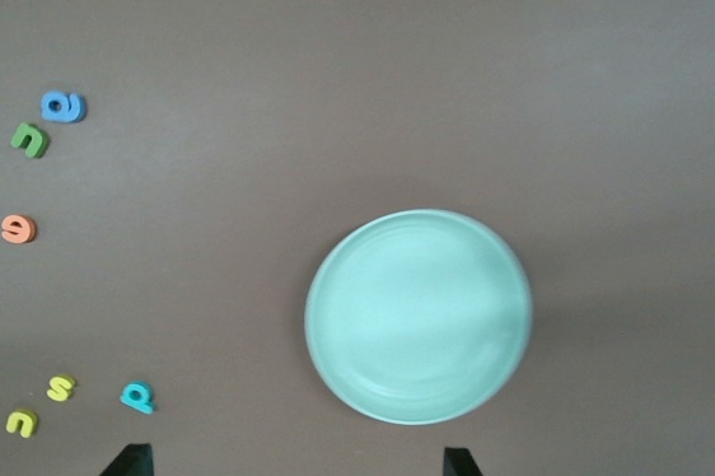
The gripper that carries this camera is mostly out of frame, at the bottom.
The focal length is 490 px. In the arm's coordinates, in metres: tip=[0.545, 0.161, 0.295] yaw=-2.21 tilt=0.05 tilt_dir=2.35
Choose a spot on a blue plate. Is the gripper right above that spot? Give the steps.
Blue plate: at (417, 316)
Spot straight below the gripper: (322, 295)
Gap right in the image ≈ 0.089 m
Gap up in the image ≈ -0.024 m
Image right, in the arm's axes = (cos(yaw), sin(yaw)) = (cos(-2.21), sin(-2.21)) = (-0.597, -0.803)
Image up, in the arm's axes = (-sin(yaw), cos(yaw)) = (0.803, -0.597)
Move = gap right · image right + gap up · image up = 0.089 · (-0.597, -0.803) + (-0.024) · (0.803, -0.597) = (-0.072, -0.057) m
New position = tip + move = (0.545, 0.161) + (-0.072, -0.057) = (0.473, 0.104) m
Length of the move = √((-0.072)² + (-0.057)²) = 0.092 m
Lined up (within 0.02 m)? 0.092 ≥ 0.02, so no
